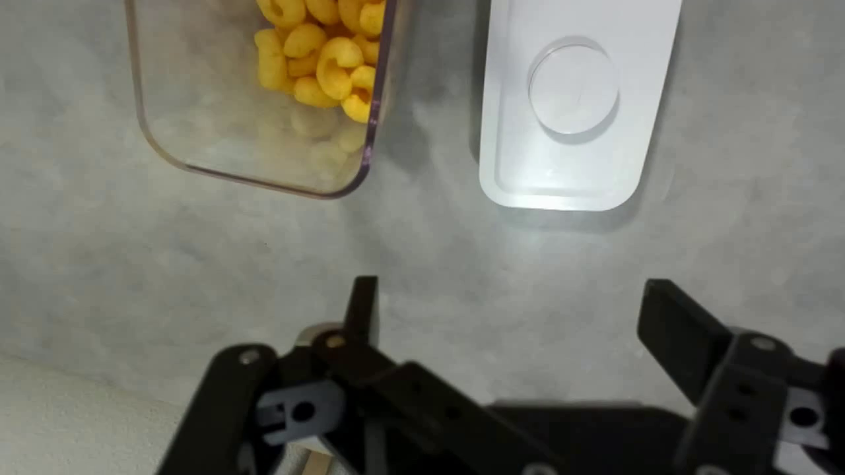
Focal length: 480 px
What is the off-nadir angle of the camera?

29°

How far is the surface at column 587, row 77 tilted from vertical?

90°

